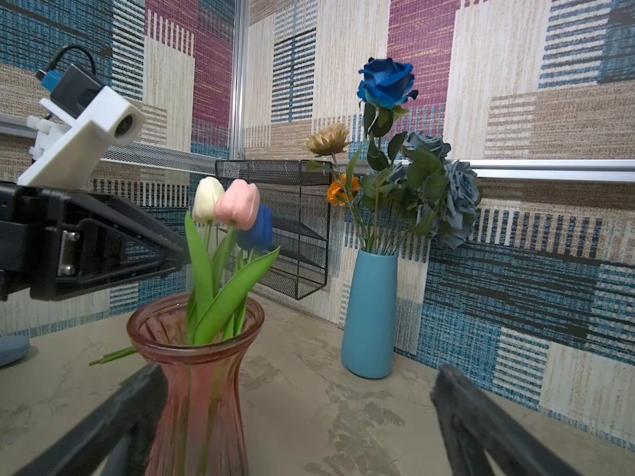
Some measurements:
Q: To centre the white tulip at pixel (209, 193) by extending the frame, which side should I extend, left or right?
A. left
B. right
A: A.
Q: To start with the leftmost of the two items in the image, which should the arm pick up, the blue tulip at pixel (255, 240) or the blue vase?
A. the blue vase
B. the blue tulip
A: B.
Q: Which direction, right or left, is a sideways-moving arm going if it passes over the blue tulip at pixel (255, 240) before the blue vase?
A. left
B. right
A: B.
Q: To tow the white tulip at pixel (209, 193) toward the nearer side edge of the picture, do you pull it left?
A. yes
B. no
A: A.
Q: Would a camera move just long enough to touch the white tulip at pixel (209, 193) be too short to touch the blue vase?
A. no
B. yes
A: B.
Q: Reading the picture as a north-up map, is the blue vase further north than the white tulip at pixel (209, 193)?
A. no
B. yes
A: A.
